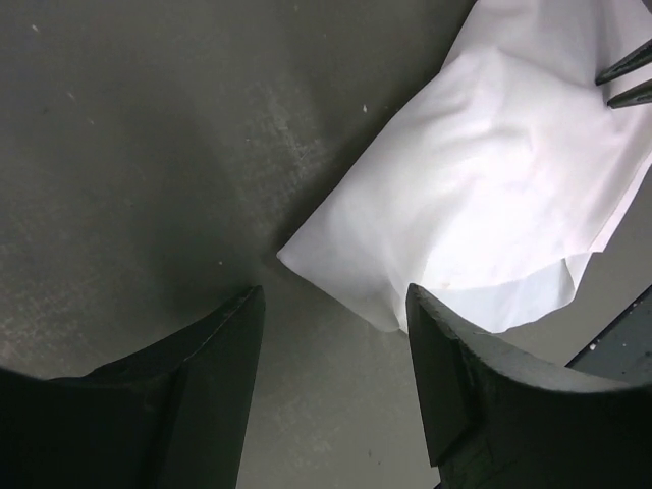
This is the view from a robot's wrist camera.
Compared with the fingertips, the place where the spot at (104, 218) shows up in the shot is higher.
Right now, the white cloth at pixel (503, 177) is 10.9 centimetres from the gripper tips.
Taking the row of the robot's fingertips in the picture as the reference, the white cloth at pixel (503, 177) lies above it.
